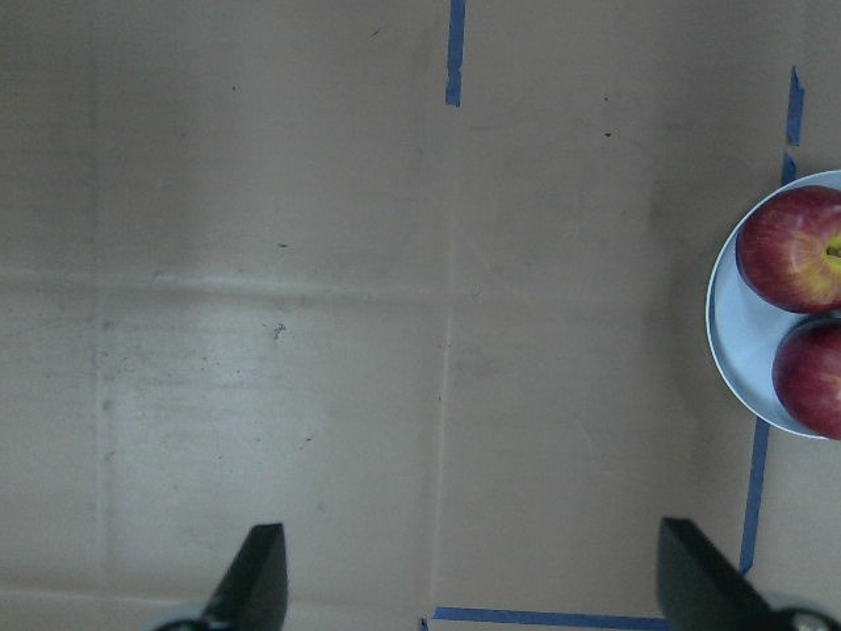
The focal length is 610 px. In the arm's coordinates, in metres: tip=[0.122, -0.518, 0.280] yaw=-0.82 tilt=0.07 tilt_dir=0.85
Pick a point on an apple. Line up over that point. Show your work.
Apple: at (790, 237)
Going straight down, the gripper lands at: (446, 385)
Gap right in the picture ≈ 0.201 m
Gap up in the picture ≈ 0.093 m
Picture right, in the arm's axes = (cos(yaw), sin(yaw)) = (cos(-0.82), sin(-0.82)) = (0.682, -0.731)
Picture up, in the arm's axes = (-sin(yaw), cos(yaw)) = (0.731, 0.682)
Move = gap right × picture right + gap up × picture up = 0.201 × (0.682, -0.731) + 0.093 × (0.731, 0.682) = (0.205, -0.084) m
Target = tip + move = (0.122, -0.518) + (0.205, -0.084) = (0.327, -0.602) m
Distance to move = √(0.205² + (-0.084)²) = 0.222 m
Already lined up (within 0.02 m)? 0.222 ≥ 0.02, so no
